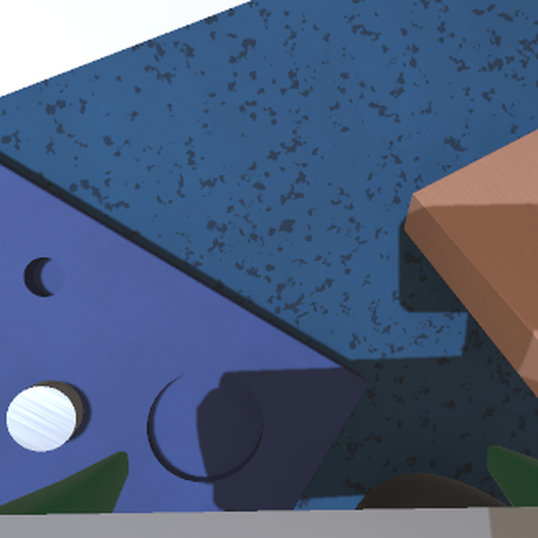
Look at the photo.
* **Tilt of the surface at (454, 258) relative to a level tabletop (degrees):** 90
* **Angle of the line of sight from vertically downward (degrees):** 6
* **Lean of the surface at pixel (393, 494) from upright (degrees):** 16
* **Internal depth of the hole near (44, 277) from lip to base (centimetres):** 0.7
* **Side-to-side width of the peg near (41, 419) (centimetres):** 2.3
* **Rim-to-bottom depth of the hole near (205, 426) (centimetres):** 0.4
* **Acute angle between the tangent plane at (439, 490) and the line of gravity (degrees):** 11
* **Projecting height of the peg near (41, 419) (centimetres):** 0.7
